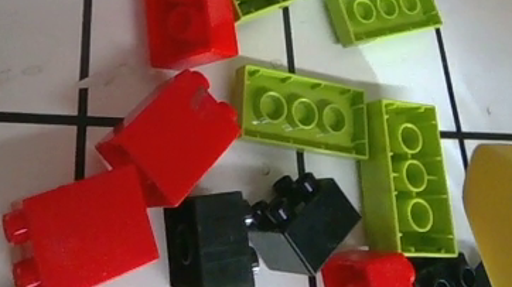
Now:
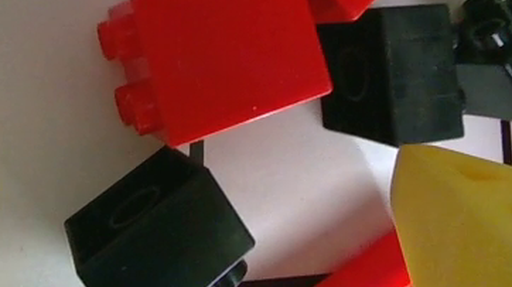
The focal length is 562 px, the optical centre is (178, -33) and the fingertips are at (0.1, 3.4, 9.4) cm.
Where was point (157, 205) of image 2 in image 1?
out of view
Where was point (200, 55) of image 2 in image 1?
[67, 238]
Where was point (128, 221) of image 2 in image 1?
out of view
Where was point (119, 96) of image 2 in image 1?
[14, 270]
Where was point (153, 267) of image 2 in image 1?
out of view
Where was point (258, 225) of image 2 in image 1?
out of view
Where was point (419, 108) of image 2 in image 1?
[221, 268]
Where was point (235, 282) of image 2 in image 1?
out of view
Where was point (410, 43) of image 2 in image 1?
[215, 221]
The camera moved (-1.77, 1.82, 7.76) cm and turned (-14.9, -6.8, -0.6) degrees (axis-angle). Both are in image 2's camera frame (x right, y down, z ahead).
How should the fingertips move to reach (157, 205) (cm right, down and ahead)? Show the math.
In image 1: out of view, so can't triangulate
Depth by eye ≈ 11.0 cm
Right of the camera = (x − centre x) × depth ÷ focal length = (157 − 178) × 11.0 ÷ 562 = -0.4 cm
Down from the camera = (y − centre y) × depth ÷ focal length = (205 − (-33)) × 11.0 ÷ 562 = 4.7 cm
Offset = (right, down, depth) − fingertips = (-0.4, 4.7, 11.0) − (0.1, 3.4, 9.4) = (-0.5, 1.3, 1.6) cm
If I closed now, would that point be between the fingertips? no
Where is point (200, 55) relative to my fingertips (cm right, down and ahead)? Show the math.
In image 1: (67, 238)
Lens distortion: small
With the camera's turn undone = (67, 238) rotated by (14.9, 6.8, 0.6) degrees = (140, 71)
Disparity in x = 140 − 200 = -60 px
Pixels from centre = 140 − 178 = -38 px
Depth = (focal length × move right − pixels from centre × move ahead) ÷ disparity = (562 × (-1.77) − (-38) × 7.76) ÷ (-60) = (-994.74 − (-294.88)) ÷ (-60) = -699.86 ÷ (-60) = 11.7 cm
Right of the camera = (x − centre x) × depth ÷ focal length = (200 − 178) × 11.7 ÷ 562 = 0.5 cm
Down from the camera = (y − centre y) × depth ÷ focal length = (55 − (-33)) × 11.7 ÷ 562 = 1.8 cm
Offset = (right, down, depth) − fingertips = (0.5, 1.8, 11.7) − (0.1, 3.4, 9.4) = (0.4, -1.6, 2.3) cm
If I closed now, would that point be between the fingertips? no
